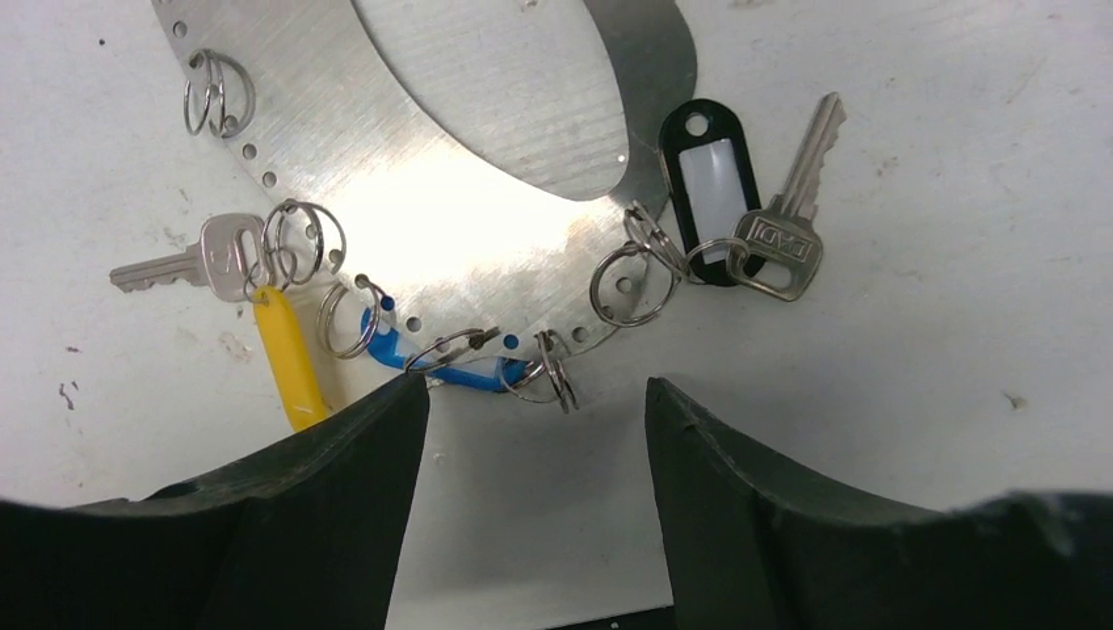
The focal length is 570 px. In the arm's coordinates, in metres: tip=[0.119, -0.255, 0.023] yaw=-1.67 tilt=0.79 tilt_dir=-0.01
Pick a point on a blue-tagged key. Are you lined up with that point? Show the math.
Blue-tagged key: pixel (473, 374)
Going straight down, the gripper lands at: (539, 378)
Gap right in the picture ≈ -0.019 m
Gap up in the picture ≈ 0.001 m
Picture right, in the arm's axes = (cos(yaw), sin(yaw)) = (cos(-1.67), sin(-1.67)) = (-0.099, -0.995)
Picture up, in the arm's axes = (-sin(yaw), cos(yaw)) = (0.995, -0.099)
Move = gap right * picture right + gap up * picture up = -0.019 * (-0.099, -0.995) + 0.001 * (0.995, -0.099) = (0.003, 0.019) m
New position = tip + move = (0.119, -0.255) + (0.003, 0.019) = (0.122, -0.236) m
Length of the move = sqrt(0.003^2 + 0.019^2) = 0.019 m
Lined up (within 0.02 m)? 0.019 < 0.02, so yes
